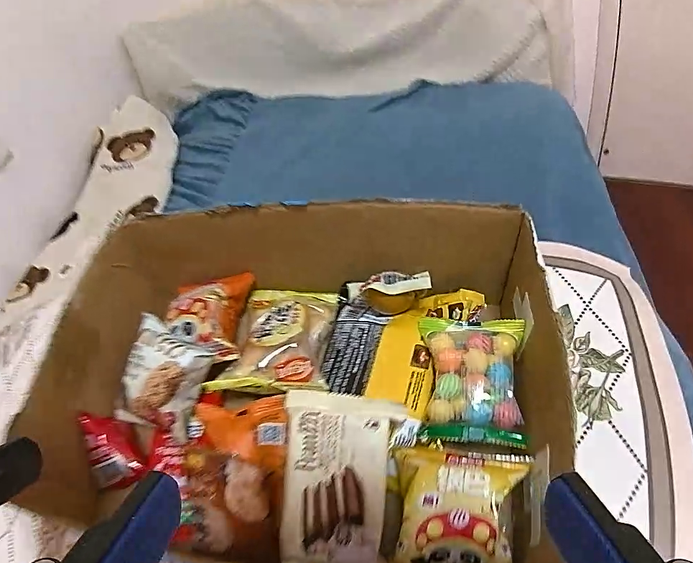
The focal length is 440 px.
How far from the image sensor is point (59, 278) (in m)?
1.014

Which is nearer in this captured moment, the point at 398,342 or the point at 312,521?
the point at 312,521

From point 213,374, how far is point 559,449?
0.249 metres

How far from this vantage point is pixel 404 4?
1193 mm

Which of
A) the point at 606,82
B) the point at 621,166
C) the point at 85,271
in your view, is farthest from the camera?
the point at 621,166

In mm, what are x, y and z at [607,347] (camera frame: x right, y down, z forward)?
(216, 49, 321)

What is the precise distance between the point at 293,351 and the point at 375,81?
1301 mm

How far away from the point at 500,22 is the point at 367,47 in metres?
0.432

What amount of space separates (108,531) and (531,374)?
251mm

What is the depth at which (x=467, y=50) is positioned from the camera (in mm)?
1262

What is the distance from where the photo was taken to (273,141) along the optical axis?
1.288 meters

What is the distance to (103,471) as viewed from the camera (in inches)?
11.13

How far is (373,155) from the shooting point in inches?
45.12

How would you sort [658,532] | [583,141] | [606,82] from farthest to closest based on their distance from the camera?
1. [606,82]
2. [583,141]
3. [658,532]

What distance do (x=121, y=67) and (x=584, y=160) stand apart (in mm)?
1582

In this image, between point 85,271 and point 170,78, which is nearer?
point 85,271

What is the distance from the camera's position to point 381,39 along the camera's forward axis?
1.283 m

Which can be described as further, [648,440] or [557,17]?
[557,17]

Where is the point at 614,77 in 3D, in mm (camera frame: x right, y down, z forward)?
(956, -789, 1293)

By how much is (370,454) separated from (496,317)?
18.2 cm

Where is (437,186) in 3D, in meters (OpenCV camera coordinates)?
(0.212, -0.229, 1.024)

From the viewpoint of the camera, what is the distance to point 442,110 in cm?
123.5

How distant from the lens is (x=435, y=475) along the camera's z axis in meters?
0.235
